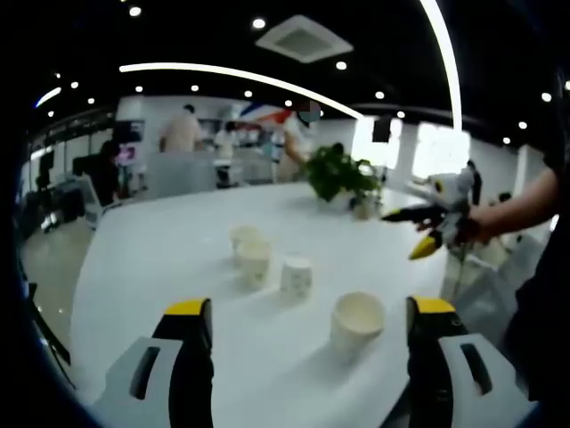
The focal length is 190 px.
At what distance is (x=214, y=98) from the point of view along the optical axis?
392.4cm

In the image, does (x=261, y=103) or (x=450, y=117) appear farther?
(x=261, y=103)

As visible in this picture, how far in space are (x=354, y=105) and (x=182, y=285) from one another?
583.9 cm

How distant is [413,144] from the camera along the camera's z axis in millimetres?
4444

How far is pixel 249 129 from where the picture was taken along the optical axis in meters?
4.83

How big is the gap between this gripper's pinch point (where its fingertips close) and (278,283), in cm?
28.9

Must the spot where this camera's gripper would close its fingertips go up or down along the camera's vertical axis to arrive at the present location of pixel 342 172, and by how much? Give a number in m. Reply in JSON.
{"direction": "up", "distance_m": 0.253}

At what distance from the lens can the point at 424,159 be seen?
14.136 feet

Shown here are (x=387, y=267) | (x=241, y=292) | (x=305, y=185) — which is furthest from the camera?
(x=305, y=185)

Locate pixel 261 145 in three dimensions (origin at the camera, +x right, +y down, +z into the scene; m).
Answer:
(-1.196, -2.016, 4.841)

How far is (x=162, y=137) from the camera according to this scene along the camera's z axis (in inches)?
64.44

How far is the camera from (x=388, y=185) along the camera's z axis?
5.14m

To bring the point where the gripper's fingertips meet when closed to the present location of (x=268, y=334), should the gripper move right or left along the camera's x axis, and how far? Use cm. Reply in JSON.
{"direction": "left", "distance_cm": 5.7}

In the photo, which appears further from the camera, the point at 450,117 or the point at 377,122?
the point at 450,117

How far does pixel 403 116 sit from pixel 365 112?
4.110 ft

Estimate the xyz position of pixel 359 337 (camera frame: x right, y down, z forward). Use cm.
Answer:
(6.4, 13.8, 18.6)

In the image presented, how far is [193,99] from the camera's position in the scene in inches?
139.70

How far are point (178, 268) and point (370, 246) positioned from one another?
575 mm

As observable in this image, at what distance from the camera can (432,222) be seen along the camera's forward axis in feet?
1.05

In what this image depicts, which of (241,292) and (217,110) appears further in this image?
(217,110)

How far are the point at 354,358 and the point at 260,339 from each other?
151 millimetres

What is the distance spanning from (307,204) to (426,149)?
4.99 meters

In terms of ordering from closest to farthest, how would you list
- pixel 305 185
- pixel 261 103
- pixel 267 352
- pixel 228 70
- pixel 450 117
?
pixel 267 352, pixel 305 185, pixel 228 70, pixel 450 117, pixel 261 103

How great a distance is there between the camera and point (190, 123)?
1776 millimetres

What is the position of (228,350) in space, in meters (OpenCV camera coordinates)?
(-0.116, 0.198, 0.219)

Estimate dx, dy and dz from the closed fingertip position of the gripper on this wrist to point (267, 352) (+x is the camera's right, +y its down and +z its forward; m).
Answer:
(-0.054, 0.150, 0.107)

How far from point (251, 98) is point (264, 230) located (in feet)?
18.33
